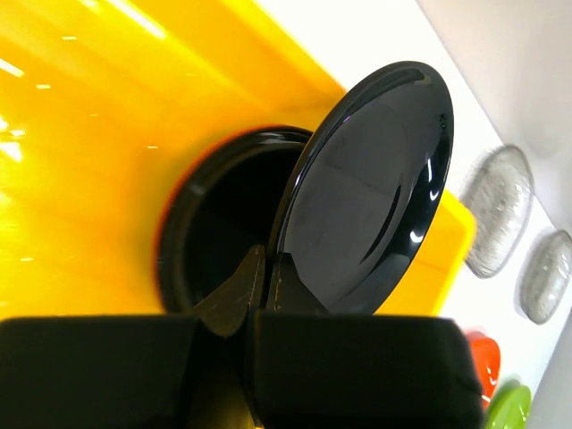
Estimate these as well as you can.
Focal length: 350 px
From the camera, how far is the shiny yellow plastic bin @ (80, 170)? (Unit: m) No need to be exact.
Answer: Approximately 0.17 m.
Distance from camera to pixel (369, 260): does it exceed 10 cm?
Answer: Yes.
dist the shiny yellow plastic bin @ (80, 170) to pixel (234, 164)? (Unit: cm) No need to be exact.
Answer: About 8 cm apart.
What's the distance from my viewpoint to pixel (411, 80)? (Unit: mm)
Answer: About 157 mm.
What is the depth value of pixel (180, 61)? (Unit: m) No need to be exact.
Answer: About 0.19 m from the camera.
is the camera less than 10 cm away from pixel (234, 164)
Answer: No.
